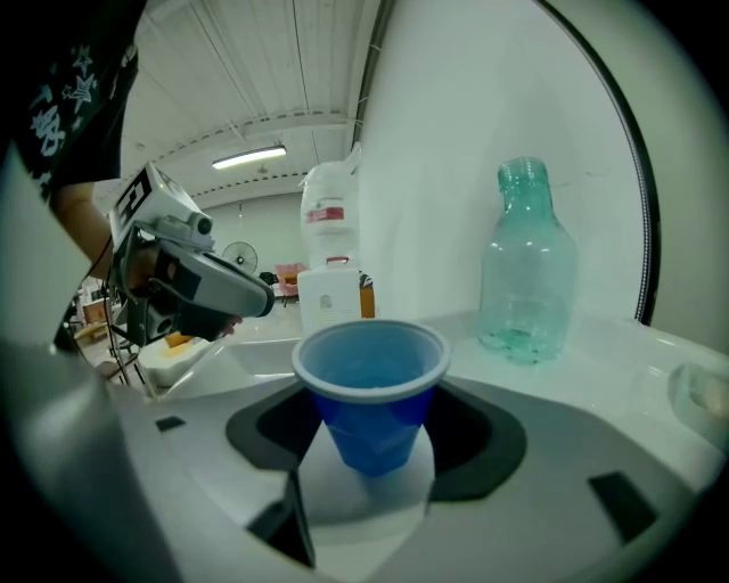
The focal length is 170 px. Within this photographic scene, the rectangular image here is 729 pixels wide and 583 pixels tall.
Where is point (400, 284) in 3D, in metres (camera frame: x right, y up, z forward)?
(0.194, 0.028, 1.043)

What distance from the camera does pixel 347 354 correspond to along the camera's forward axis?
0.374ft

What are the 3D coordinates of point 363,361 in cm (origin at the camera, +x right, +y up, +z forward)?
(-0.3, -5.2, 11.6)

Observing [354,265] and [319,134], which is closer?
[354,265]

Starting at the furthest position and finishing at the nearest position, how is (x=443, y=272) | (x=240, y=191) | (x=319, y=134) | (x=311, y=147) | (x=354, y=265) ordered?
(x=240, y=191) → (x=311, y=147) → (x=319, y=134) → (x=354, y=265) → (x=443, y=272)

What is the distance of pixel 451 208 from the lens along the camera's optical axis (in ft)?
1.57

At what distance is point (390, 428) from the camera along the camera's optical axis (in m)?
0.08

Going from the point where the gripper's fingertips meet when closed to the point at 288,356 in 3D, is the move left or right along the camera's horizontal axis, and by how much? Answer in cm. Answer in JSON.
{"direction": "left", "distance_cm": 9.4}

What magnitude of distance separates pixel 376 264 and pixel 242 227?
158.19 inches

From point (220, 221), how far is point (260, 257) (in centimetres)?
154.5

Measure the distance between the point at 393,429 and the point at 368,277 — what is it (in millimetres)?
2020

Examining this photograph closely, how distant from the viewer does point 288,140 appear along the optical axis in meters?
2.21

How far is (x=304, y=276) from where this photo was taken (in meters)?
0.73

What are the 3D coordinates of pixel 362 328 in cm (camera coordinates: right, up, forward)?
(-0.4, -2.7, 11.5)

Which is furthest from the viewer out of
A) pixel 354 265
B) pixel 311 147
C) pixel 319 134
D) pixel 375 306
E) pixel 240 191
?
pixel 240 191

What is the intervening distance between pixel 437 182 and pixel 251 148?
347.0 cm

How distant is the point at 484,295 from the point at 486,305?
0.047 ft

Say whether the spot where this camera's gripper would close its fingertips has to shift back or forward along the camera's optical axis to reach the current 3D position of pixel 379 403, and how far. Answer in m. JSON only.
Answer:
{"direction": "back", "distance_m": 0.041}

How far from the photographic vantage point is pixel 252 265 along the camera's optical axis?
130.90 inches

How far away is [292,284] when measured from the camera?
3.42 metres

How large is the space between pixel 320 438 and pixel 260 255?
472.0cm

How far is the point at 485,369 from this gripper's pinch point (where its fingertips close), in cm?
16.1

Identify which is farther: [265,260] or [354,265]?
[265,260]

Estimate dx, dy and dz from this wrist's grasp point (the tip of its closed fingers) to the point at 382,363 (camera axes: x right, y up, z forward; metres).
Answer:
(0.016, 0.000, 0.009)

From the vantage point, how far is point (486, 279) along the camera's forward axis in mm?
201

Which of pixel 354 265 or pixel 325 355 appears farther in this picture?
pixel 354 265

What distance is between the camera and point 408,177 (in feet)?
2.49
